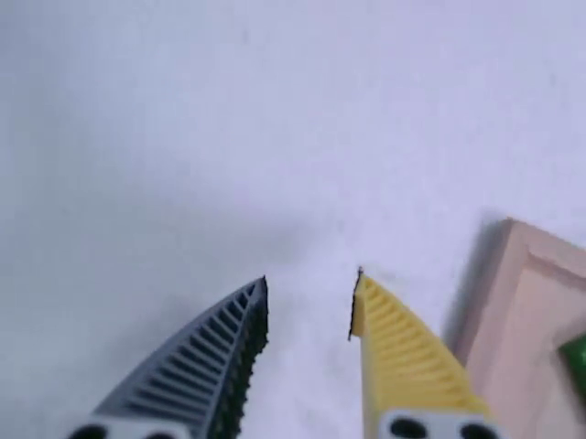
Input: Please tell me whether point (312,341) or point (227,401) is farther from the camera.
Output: point (312,341)
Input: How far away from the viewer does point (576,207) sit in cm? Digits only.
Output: 16
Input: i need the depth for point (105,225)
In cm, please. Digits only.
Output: 15
